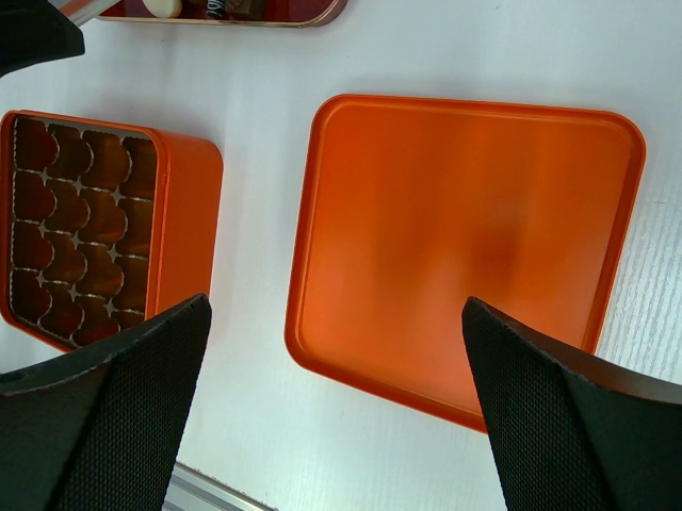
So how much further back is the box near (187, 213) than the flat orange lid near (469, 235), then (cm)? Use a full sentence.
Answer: Subtracting the depth of the flat orange lid near (469, 235) from that of the box near (187, 213) gives 4.7 cm.
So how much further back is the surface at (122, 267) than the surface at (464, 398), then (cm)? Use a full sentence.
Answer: Subtracting the depth of the surface at (464, 398) from that of the surface at (122, 267) gives 5.4 cm.
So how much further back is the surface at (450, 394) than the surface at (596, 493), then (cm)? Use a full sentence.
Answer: Subtracting the depth of the surface at (596, 493) from that of the surface at (450, 394) gives 18.5 cm.
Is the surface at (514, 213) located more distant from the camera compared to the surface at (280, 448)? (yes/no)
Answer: No
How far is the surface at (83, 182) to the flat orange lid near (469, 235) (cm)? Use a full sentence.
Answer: A straight line from the surface at (83, 182) to the flat orange lid near (469, 235) would be 28.3 cm long.
